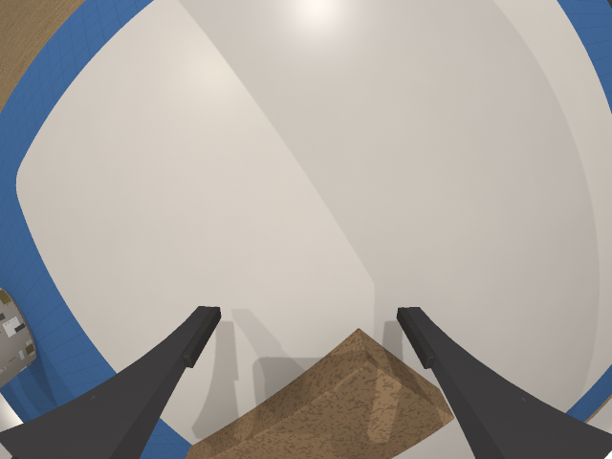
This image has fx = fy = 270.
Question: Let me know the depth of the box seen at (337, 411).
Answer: 8.7 centimetres

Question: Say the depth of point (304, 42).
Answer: 8.3 centimetres

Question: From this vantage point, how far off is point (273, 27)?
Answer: 8.2 centimetres

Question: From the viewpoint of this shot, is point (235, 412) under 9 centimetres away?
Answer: No

